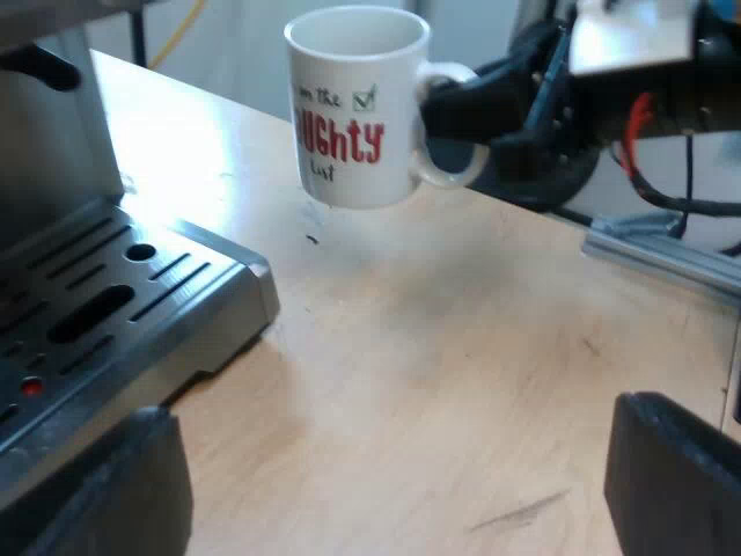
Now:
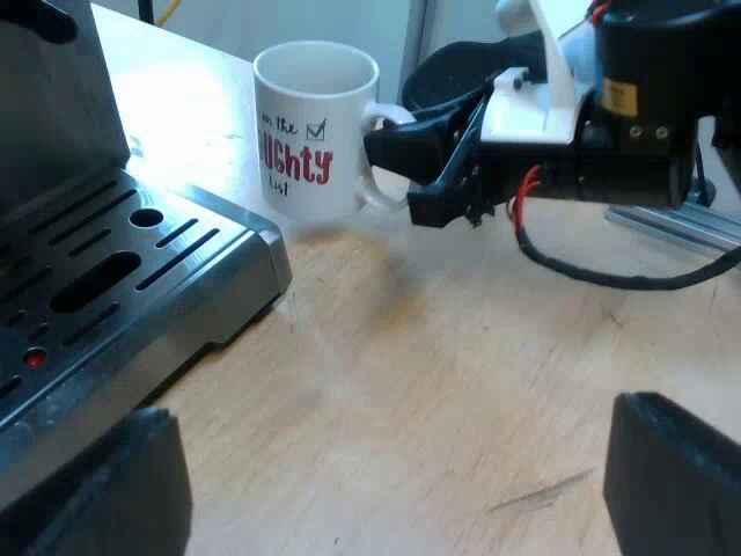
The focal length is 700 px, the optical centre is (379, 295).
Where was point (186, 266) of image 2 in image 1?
[179, 298]
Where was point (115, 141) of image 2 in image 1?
[110, 180]
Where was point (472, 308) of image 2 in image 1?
[454, 337]
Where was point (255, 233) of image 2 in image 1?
[245, 266]
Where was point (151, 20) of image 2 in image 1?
[144, 63]
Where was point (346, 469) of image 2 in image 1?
[331, 492]
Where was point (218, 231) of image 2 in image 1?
[209, 264]
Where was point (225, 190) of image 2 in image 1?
[216, 226]
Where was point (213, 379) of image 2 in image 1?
[203, 407]
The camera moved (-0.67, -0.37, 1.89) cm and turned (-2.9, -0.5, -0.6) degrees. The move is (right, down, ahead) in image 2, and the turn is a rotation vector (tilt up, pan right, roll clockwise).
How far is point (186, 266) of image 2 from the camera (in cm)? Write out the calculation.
In image 1: (179, 298)
Lens distortion: small
Without the rotation = (179, 298) rotated by (2.9, 0.5, 0.6) degrees = (186, 261)
Disparity in y = 261 − 266 = -5 px, too small to triangulate
Depth by eye ≈ 38.6 cm
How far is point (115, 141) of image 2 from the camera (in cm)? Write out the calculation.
In image 1: (110, 180)
Lens distortion: small
Without the rotation = (110, 180) rotated by (2.9, 0.5, 0.6) degrees = (116, 141)
Disparity in x = 116 − 115 = 1 px, too small to triangulate
Depth by eye ≈ 44.8 cm
